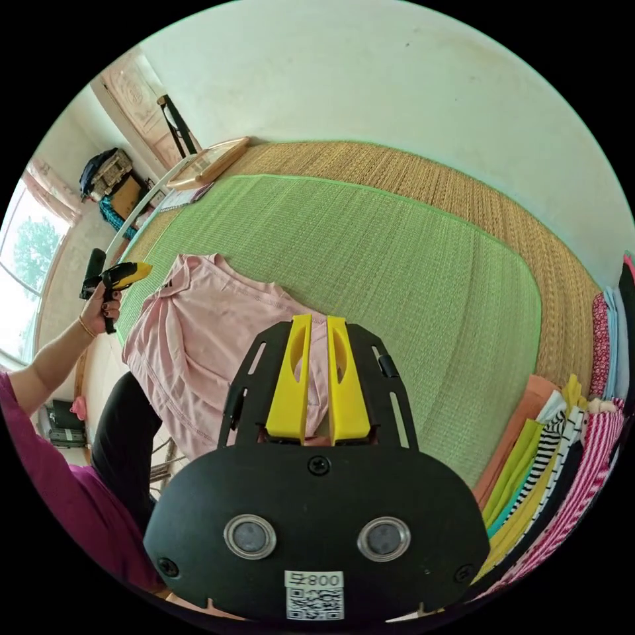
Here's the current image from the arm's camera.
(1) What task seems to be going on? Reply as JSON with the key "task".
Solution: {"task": "folding clothes with hand-held grippers"}
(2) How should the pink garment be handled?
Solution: Pinch it gently by its edges and smooth out the wrinkles before folding.
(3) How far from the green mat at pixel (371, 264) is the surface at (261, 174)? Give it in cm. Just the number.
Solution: 65.4
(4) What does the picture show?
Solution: A person with a hand-held gripper is beside a bed covered with woven mats, with a pink garment laid out and a row of colorful folded fabrics at the right, seen past another black and yellow gripper in the foreground.
